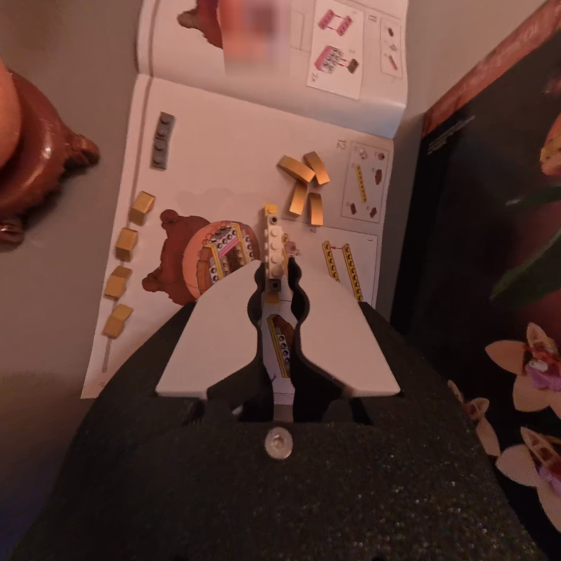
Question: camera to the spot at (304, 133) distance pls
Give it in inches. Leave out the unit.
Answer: 6.5

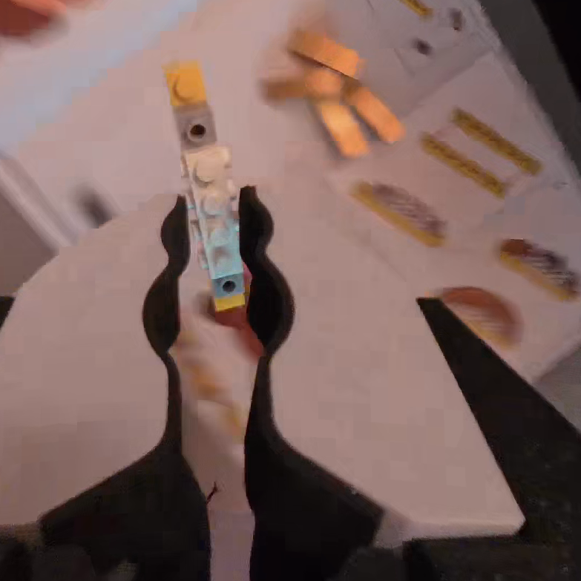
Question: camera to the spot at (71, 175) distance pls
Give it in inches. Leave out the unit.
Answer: 7.9

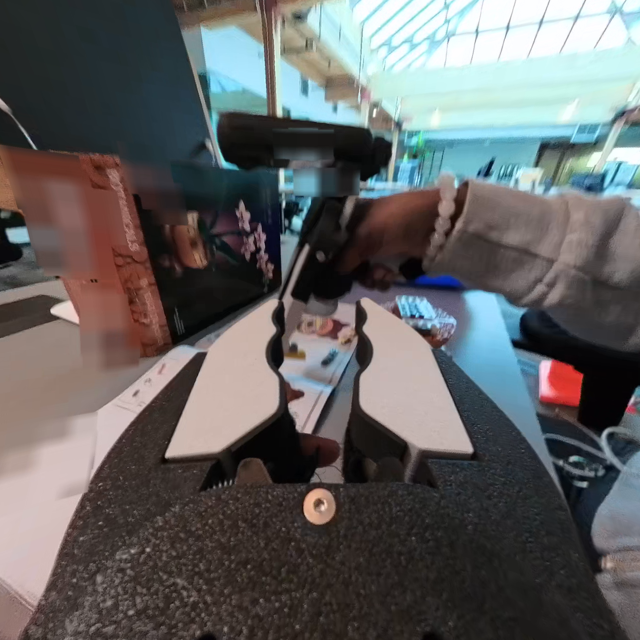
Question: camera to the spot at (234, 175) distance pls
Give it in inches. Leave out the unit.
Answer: 13.4

